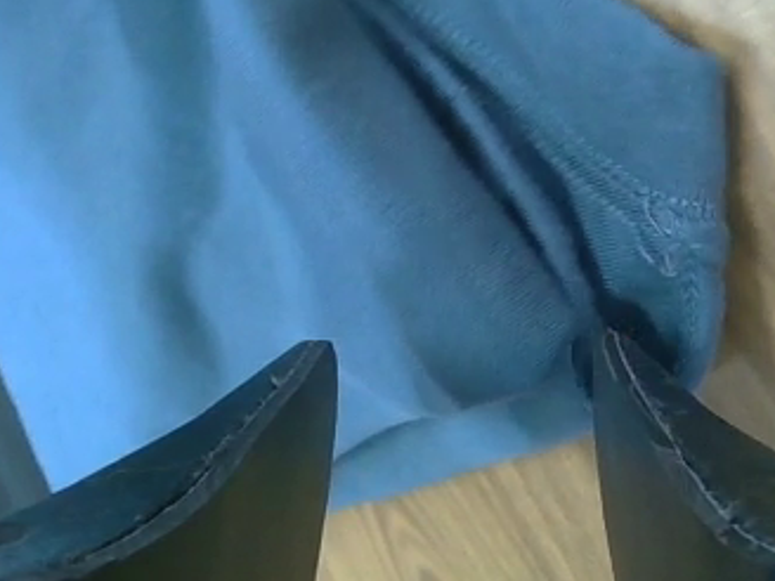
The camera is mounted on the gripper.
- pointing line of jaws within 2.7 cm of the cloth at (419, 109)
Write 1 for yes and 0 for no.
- 1
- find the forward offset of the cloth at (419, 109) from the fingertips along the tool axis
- 4.4 cm
